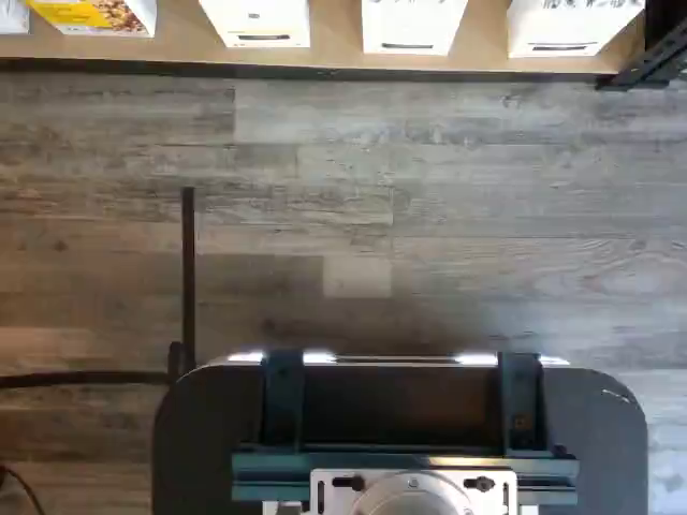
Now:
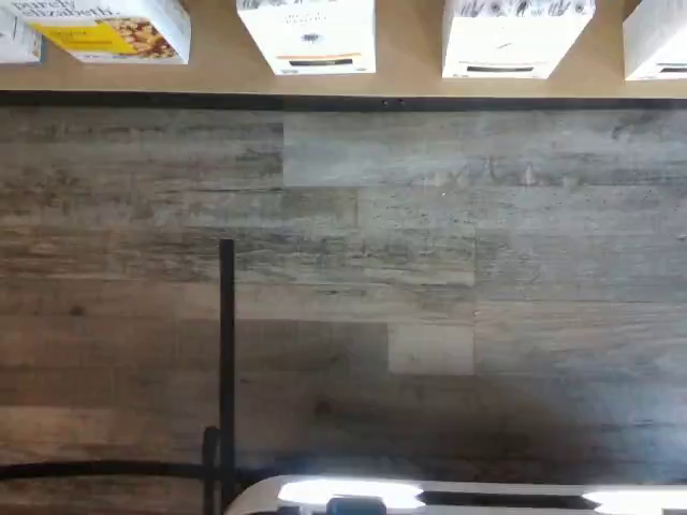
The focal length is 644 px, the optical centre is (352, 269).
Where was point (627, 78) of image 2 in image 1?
[510, 56]
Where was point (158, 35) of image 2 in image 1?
[130, 12]
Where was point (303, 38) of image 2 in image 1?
[248, 16]
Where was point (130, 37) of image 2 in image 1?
[107, 13]
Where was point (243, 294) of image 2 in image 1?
[201, 232]
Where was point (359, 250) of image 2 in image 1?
[299, 196]
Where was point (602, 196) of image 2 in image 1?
[495, 153]
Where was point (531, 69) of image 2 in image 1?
[432, 46]
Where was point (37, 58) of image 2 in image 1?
[25, 29]
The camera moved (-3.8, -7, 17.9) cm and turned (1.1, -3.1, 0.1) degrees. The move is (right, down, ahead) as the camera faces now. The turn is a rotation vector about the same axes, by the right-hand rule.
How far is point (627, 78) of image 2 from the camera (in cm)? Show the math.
Same point in image 1: (510, 56)
Lens distortion: small
Without the rotation = (510, 56) rotated by (-1.1, 3.1, -0.1) degrees = (546, 66)
Disparity in x = 546 − 627 = -81 px
Pixels from centre = 546 − 352 = 194 px
Depth = (focal length × move right − pixels from centre × move ahead) / disparity = (644 × (-3.8) − 194 × 17.9) / (-81) = (-2447.2 − 3472.6) / (-81) = -5919.8 / (-81) = 73.1 cm
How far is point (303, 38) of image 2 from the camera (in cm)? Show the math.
Same point in image 1: (248, 16)
Lens distortion: small
Without the rotation = (248, 16) rotated by (-1.1, 3.1, -0.1) degrees = (284, 32)
Disparity in x = 284 − 303 = -19 px
Pixels from centre = 284 − 352 = -68 px
Depth = (focal length × move right − pixels from centre × move ahead) / disparity = (644 × (-3.8) − (-68) × 17.9) / (-19) = (-2447.2 − (-1217.2)) / (-19) = -1230 / (-19) = 64.7 cm
